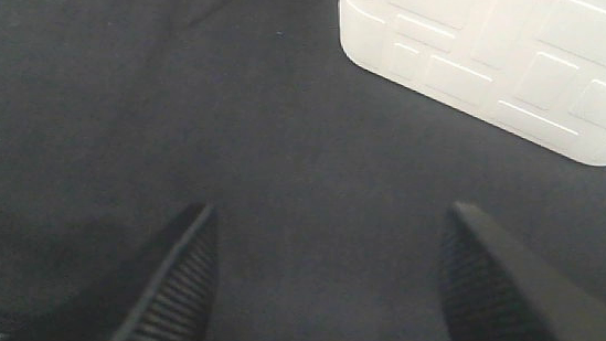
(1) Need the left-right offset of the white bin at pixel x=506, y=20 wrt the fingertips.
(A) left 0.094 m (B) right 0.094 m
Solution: B
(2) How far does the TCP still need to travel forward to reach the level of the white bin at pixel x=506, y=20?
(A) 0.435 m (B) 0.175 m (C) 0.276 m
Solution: B
